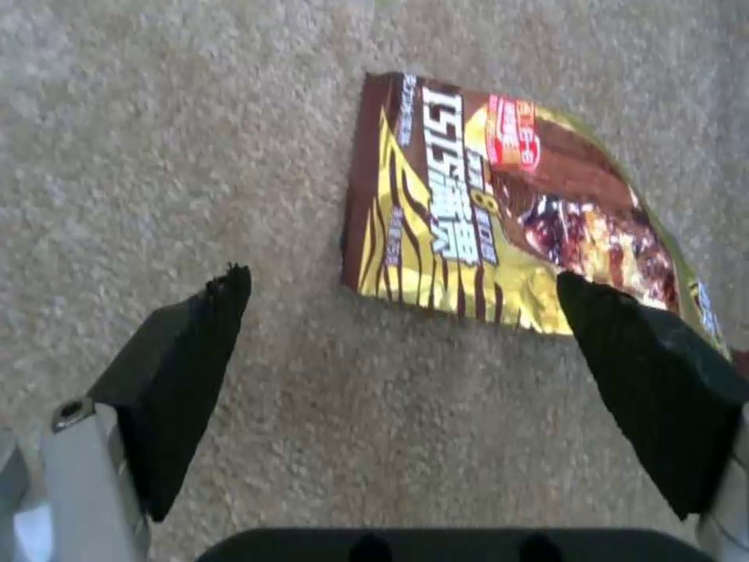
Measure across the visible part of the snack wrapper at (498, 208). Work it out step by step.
True size ≈ 14.2 cm
Endpoints: (349, 177), (674, 245)
Apparent size = sqrt((674 - 349)^2 + (245 - 177)^2) = 332 px
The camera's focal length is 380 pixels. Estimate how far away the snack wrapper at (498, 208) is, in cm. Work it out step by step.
Distance = focal length * true size / apparent size = 380 * 14.2 / 332 = 16.3 cm
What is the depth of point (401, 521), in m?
0.138
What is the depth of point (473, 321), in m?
0.159
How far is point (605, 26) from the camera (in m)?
0.210
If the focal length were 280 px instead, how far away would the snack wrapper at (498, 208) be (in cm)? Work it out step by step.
Distance = focal length * true size / apparent size = 280 * 14.2 / 332 = 12.0 cm
